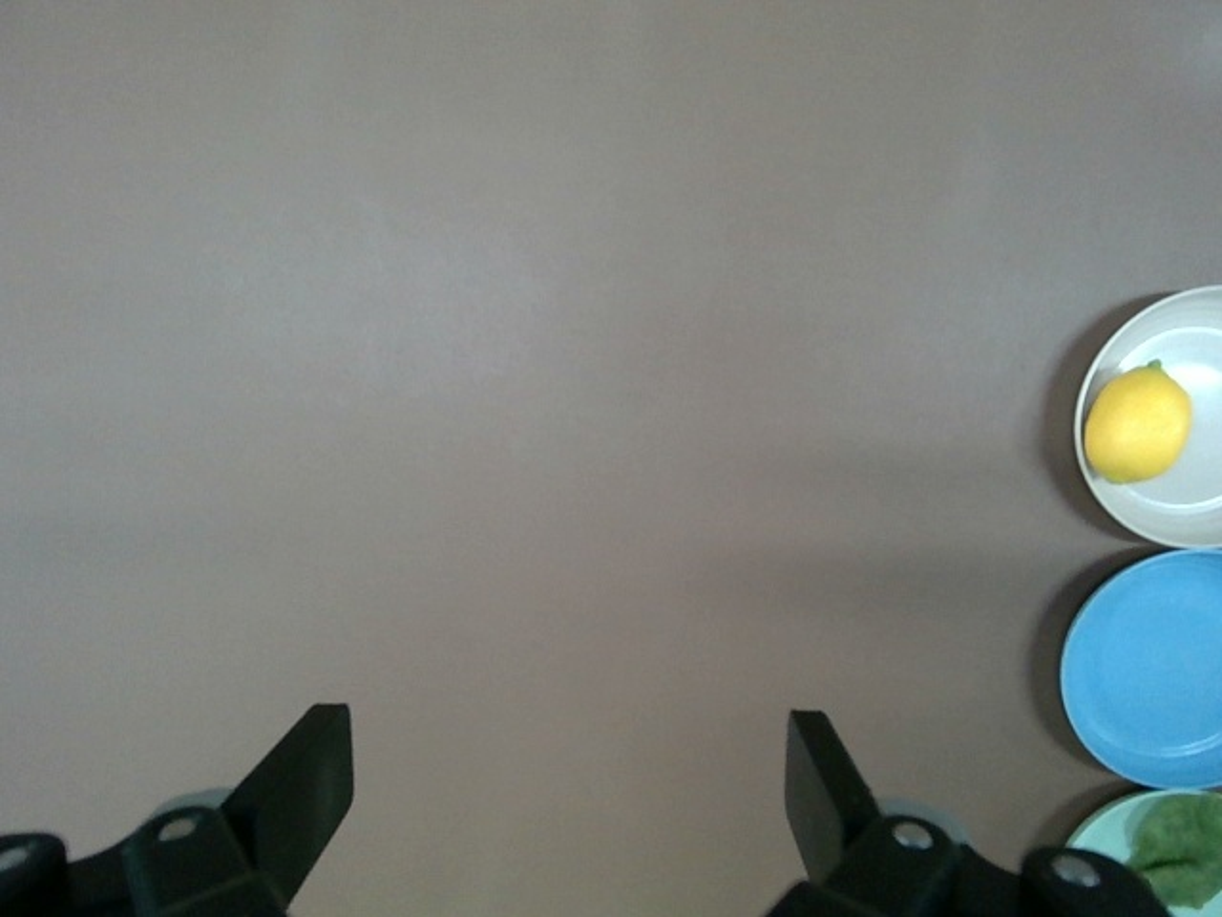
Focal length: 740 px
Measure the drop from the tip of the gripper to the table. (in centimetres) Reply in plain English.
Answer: The drop is 44.2 cm.
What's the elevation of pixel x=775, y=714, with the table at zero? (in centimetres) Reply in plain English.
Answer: Its height is 0.0 cm.
